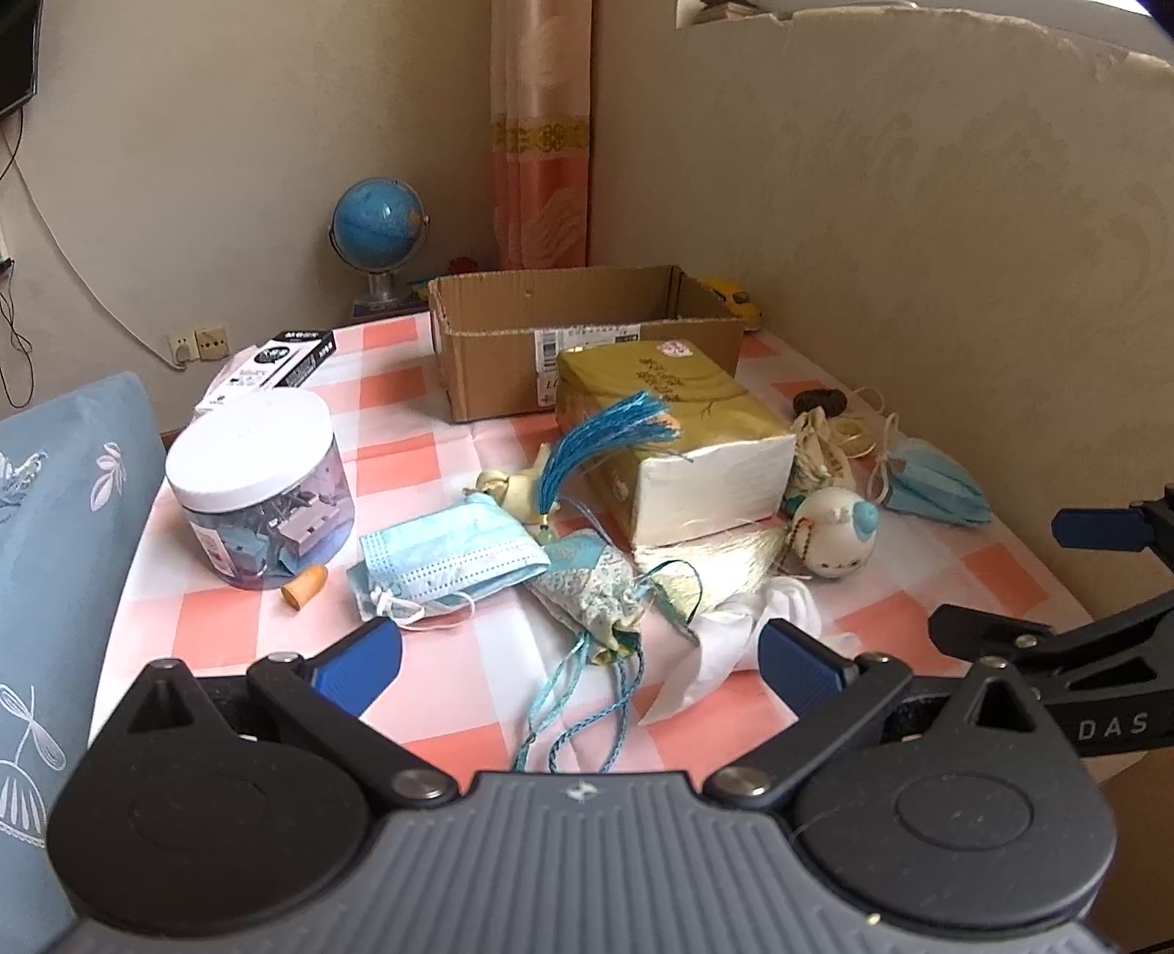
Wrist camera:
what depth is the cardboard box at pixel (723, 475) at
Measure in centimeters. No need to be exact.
28 centimeters
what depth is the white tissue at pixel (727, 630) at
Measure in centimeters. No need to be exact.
20 centimeters
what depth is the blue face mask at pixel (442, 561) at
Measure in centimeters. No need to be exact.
24 centimeters
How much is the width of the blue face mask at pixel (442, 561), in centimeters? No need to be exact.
5 centimeters
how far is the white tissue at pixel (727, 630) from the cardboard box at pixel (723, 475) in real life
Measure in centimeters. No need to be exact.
10 centimeters
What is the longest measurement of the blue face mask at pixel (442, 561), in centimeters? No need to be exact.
9 centimeters
